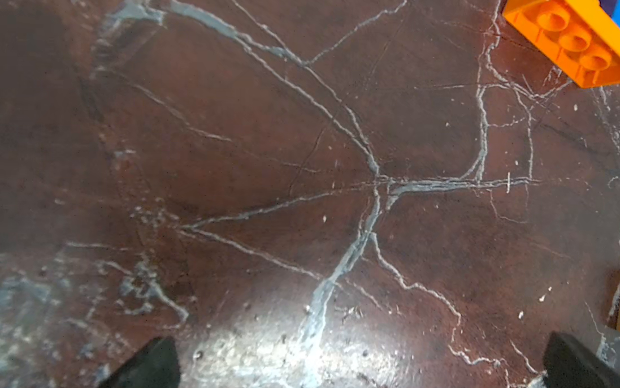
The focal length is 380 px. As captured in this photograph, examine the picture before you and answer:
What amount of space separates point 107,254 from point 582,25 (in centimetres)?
20.0

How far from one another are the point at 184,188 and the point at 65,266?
0.038m

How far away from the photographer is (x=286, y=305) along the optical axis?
148mm

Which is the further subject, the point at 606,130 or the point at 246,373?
the point at 606,130

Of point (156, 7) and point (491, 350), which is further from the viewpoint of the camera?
point (491, 350)

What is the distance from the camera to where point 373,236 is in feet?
0.507

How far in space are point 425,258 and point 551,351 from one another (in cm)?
7.3

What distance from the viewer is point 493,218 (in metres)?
0.172

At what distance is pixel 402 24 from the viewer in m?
0.147

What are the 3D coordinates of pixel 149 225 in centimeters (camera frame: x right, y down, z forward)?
(-5.0, 0.8, 13.1)

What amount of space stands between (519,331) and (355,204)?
10.8cm

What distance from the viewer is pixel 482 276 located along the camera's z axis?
17.3 cm

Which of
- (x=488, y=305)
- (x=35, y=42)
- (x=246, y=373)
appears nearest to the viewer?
(x=35, y=42)

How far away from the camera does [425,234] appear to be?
0.162 meters

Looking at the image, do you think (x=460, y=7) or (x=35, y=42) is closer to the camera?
(x=35, y=42)

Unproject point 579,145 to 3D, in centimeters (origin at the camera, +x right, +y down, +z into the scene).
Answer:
(14.3, -2.4, 18.4)

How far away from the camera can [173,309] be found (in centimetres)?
13.7

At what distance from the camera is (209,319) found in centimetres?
14.1

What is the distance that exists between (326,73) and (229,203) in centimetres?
5.7

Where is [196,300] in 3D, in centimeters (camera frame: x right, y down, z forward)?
(-3.7, 3.2, 13.9)

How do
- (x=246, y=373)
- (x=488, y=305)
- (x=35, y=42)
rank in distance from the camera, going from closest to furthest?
(x=35, y=42) → (x=246, y=373) → (x=488, y=305)

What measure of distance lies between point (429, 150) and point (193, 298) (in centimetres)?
10.3

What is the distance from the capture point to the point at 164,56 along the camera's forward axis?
4.94 inches
